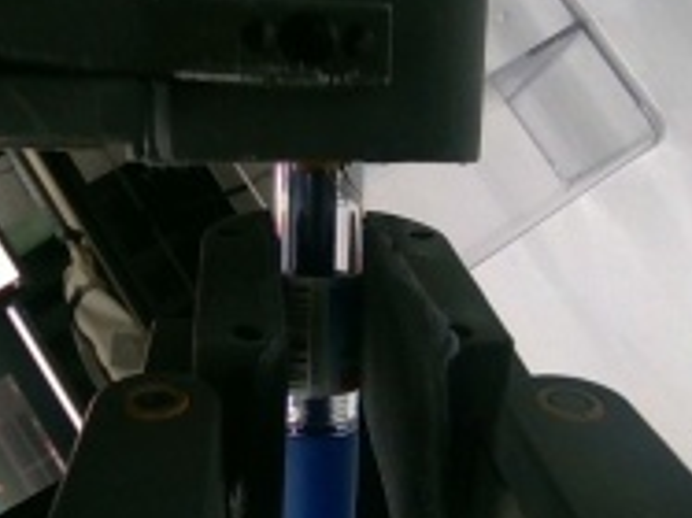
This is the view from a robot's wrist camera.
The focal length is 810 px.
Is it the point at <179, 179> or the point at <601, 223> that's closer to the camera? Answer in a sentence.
In the depth comparison of the point at <179, 179> and the point at <601, 223>, the closer one is the point at <601, 223>.

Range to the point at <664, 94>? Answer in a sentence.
From the viewpoint of this photo, the point at <664, 94> is 0.25m away.

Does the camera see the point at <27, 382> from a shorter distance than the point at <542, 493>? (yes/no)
No.

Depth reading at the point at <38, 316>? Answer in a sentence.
The distance from the camera to the point at <38, 316> comes out to 1.77m.

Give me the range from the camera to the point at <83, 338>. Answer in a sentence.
Looking through the camera, the point at <83, 338> is about 1.33m away.

